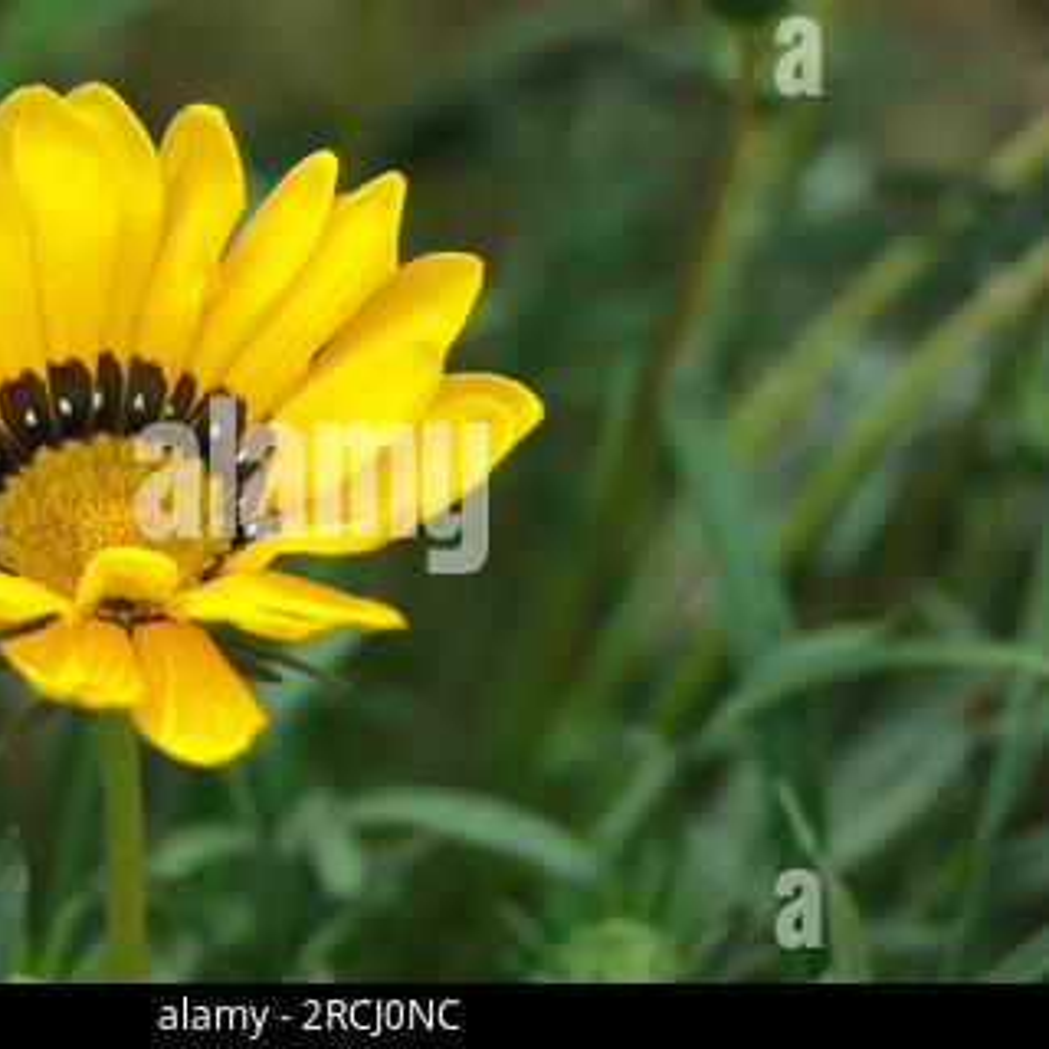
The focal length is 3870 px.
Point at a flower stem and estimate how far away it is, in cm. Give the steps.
Position in the image: (122, 847)
Edge pixels: (116, 712), (129, 981)
Size in pixels = sqrt((129 - 116)^2 + (981 - 712)^2) = 269 px
Real size: about 2.4 cm
Depth = focal length * real size / size in pixels = 3870 * 2.4 / 269 = 34.5 cm
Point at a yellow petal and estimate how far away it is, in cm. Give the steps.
Position in the image: (411, 473)
Edge pixels: (237, 565), (532, 395)
Size in pixels = sqrt((532 - 237)^2 + (565 - 395)^2) = 340 px
Real size: about 2.9 cm
Depth = focal length * real size / size in pixels = 3870 * 2.9 / 340 = 33.0 cm
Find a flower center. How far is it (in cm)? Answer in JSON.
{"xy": [96, 473], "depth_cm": 37.4}
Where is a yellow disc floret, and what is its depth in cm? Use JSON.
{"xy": [90, 513], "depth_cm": 36.7}
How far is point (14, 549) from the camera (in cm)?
36.3
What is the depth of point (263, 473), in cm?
35.3
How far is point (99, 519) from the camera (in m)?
0.365
